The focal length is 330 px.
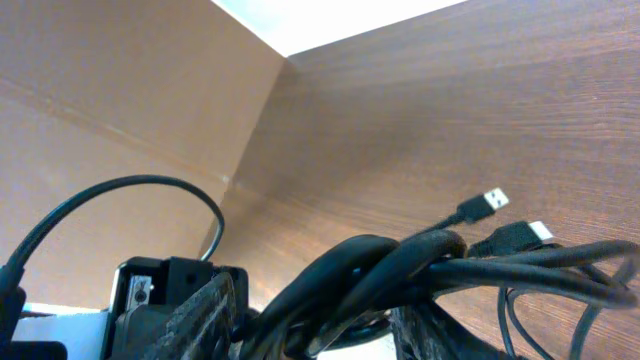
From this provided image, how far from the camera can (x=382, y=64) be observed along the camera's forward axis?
650 millimetres

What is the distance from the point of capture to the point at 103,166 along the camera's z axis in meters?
0.760

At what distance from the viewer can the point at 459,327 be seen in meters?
0.066

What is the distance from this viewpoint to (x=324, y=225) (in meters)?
0.591

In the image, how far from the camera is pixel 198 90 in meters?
0.873

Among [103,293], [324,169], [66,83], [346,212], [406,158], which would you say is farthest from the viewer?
[103,293]

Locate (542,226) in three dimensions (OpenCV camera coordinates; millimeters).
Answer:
(241, 51, 344)

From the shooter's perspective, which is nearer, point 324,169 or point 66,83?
point 324,169

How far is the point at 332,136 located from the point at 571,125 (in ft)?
1.337

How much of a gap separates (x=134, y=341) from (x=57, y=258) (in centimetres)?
78.0

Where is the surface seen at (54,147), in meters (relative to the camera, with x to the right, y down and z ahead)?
(-0.573, -0.068, 0.701)

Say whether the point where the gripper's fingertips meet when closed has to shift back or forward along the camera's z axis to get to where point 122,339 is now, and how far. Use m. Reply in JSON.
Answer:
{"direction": "forward", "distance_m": 0.047}

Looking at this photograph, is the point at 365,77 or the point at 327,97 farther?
the point at 327,97

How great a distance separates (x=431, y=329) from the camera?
0.218 ft

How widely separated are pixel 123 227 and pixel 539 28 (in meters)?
0.921

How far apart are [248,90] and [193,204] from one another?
14.38 inches

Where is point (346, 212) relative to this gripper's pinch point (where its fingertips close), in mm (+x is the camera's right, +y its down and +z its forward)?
(51, 24, 468)

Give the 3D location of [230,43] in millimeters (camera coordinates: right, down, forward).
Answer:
(-245, -381, 911)

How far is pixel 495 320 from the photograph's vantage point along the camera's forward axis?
34.2 cm

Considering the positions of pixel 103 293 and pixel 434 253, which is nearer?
pixel 434 253

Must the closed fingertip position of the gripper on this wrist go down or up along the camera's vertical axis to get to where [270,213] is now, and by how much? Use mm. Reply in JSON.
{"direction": "down", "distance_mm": 44}

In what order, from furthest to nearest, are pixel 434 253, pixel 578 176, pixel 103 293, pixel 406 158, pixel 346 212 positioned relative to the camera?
1. pixel 103 293
2. pixel 346 212
3. pixel 406 158
4. pixel 578 176
5. pixel 434 253

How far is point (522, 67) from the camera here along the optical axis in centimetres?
43.0

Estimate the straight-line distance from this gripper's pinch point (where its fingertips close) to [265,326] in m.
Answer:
0.016

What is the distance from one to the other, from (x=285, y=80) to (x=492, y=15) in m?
0.585

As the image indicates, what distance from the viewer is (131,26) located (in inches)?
30.11

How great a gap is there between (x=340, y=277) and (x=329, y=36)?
0.834 m
